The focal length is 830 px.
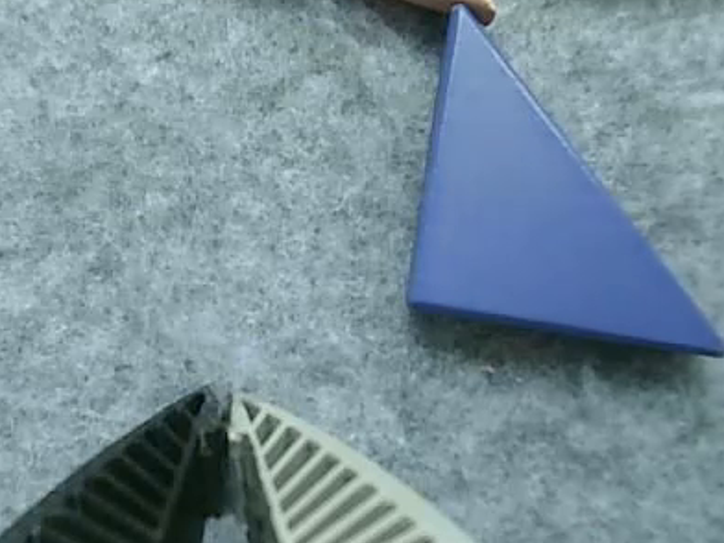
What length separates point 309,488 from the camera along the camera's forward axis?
0.334 feet

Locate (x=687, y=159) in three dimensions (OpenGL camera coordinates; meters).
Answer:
(0.051, 0.017, -0.138)

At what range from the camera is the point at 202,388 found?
13.0 centimetres

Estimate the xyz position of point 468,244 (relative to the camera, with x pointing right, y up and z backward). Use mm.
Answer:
(15, 4, -125)

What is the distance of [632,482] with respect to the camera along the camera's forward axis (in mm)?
133

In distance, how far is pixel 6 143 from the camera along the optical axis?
133 mm

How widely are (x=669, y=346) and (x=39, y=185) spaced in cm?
10.0

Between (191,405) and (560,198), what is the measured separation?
6.2cm

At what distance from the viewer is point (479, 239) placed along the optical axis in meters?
0.125

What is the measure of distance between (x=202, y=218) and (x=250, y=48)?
1.14 inches

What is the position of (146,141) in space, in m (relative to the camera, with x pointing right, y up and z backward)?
(-0.035, 0.021, -0.134)

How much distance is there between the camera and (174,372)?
0.131m

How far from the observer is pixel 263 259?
0.133 m

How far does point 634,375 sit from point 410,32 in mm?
65

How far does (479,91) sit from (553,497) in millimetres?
63

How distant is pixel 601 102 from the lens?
5.42 inches

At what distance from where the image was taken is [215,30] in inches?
5.35

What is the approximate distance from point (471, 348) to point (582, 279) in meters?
0.020
